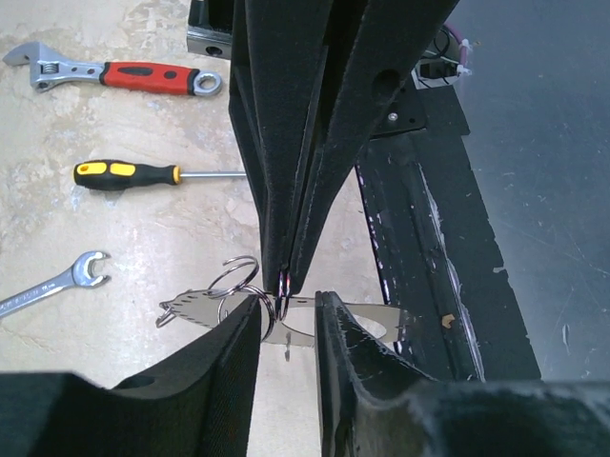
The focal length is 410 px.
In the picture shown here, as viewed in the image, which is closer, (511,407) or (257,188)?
(511,407)

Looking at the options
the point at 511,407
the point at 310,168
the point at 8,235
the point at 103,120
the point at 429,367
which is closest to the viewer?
the point at 511,407

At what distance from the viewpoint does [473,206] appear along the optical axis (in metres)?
0.389

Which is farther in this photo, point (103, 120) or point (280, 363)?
point (103, 120)

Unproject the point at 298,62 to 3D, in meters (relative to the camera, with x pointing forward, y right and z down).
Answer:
(0.099, -0.001, -0.040)

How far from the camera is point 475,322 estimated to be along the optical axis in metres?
0.348

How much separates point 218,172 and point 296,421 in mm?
243

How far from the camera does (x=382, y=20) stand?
92 millimetres

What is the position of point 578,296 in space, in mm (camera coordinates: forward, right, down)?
(352, 241, 60)

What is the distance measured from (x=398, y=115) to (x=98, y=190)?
31.9 centimetres

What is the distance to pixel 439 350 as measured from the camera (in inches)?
13.49

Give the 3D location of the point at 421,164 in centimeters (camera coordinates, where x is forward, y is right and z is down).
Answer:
(41.0, 11.8, -6.5)

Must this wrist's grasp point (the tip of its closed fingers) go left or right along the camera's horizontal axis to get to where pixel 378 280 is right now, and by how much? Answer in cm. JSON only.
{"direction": "right", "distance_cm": 7.2}

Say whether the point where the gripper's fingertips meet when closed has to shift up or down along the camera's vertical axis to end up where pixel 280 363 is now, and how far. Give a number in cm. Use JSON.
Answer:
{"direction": "down", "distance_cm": 8.9}

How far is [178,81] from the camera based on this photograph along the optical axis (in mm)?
455

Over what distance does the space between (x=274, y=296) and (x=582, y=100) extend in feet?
1.477

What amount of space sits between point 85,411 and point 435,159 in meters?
0.415

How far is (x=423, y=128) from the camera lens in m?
0.425

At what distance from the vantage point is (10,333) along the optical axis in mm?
368

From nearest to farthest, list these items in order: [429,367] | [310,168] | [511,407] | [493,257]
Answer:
[511,407]
[310,168]
[429,367]
[493,257]

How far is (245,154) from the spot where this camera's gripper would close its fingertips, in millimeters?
57

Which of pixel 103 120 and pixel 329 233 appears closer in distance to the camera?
pixel 329 233

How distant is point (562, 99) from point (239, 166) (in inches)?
13.89

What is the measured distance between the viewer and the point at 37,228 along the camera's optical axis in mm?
407

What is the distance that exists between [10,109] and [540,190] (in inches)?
22.62

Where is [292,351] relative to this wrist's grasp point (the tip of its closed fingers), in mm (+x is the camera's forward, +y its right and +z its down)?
(204, -7, 81)

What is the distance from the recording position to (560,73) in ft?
1.460
